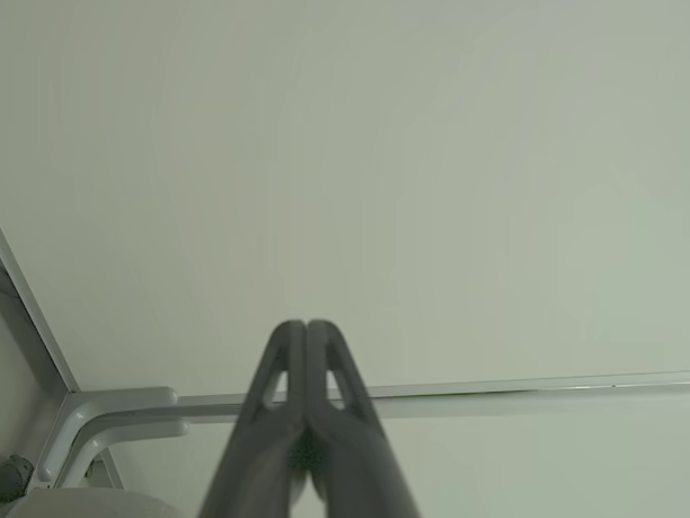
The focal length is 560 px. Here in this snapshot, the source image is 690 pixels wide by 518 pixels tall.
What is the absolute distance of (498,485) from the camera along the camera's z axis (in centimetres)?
99.2

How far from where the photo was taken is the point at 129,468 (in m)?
0.972

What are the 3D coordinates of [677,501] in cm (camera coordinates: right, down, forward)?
(62.5, 45.5, 101.5)

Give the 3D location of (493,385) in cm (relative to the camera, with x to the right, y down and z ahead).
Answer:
(23.7, 20.1, 87.4)

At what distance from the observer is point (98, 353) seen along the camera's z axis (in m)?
0.821

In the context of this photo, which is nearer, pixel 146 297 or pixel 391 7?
pixel 391 7

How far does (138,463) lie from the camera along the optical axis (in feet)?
3.155

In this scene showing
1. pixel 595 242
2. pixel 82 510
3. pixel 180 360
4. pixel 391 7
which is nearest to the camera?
pixel 391 7

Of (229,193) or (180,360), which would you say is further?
(180,360)

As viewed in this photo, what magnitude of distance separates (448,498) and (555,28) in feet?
2.629

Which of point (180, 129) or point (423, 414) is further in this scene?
point (423, 414)

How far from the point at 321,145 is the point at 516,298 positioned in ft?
1.158

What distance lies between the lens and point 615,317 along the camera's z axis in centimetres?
80.6

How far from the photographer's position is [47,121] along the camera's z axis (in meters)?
0.632

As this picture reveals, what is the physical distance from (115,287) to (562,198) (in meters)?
0.604

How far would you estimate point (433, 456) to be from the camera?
0.953 m

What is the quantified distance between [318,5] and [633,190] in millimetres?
439

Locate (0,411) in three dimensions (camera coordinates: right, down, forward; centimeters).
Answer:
(-50.6, 22.3, 77.2)

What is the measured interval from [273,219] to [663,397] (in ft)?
2.207

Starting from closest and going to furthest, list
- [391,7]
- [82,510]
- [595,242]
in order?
[391,7]
[82,510]
[595,242]

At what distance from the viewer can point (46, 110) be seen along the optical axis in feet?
2.056

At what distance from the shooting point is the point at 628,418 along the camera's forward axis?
897mm

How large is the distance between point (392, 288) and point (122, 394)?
47.5 centimetres
